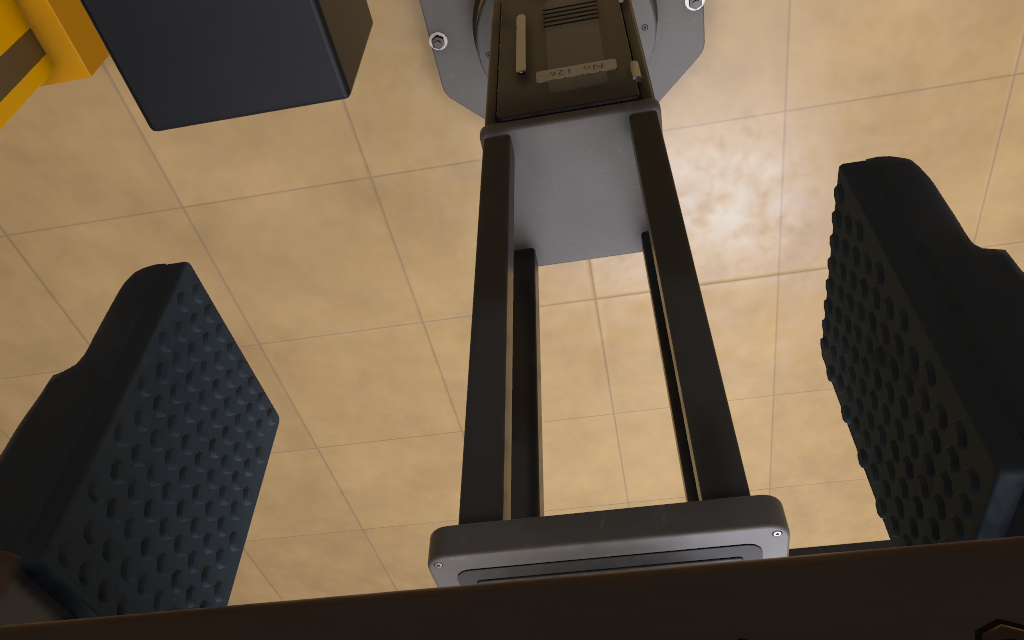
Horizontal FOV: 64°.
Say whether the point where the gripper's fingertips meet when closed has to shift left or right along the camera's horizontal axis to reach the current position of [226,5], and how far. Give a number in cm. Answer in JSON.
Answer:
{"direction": "left", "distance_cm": 7.4}

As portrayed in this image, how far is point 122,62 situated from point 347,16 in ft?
0.202

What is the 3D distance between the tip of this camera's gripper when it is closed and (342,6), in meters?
0.139

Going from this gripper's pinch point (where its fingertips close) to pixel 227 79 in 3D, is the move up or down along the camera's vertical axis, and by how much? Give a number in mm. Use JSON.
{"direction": "up", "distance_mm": 63}

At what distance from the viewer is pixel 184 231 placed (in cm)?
142.2

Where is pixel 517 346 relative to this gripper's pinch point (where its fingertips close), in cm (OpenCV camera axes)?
(0.4, 2.6, 62.2)

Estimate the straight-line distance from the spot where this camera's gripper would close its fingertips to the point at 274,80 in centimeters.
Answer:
12.9

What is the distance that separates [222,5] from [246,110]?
0.097 feet

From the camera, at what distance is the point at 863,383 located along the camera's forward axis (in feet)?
0.371

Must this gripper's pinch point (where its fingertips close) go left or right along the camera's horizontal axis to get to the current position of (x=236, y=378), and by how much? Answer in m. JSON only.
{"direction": "left", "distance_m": 0.046}

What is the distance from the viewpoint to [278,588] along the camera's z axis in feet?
7.386

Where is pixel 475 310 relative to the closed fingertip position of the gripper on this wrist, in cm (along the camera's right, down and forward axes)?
(-2.7, -0.5, 46.1)

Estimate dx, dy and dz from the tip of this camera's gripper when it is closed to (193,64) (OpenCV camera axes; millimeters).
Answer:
(-86, -66, 89)

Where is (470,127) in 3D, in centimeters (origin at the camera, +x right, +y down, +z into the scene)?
(-6.5, -30.0, 128.0)

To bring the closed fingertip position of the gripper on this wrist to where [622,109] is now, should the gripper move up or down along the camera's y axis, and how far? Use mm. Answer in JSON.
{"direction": "up", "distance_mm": 191}

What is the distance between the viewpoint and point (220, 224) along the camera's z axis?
1.411 metres

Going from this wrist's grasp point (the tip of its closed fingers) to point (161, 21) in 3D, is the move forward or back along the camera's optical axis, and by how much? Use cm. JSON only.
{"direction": "forward", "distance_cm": 8.1}

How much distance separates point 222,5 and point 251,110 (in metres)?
0.030

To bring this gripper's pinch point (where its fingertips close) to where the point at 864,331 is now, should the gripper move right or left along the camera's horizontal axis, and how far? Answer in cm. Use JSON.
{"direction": "right", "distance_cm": 4.6}

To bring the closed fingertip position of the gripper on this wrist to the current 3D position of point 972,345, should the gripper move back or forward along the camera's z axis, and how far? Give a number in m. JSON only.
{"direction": "back", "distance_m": 0.047}
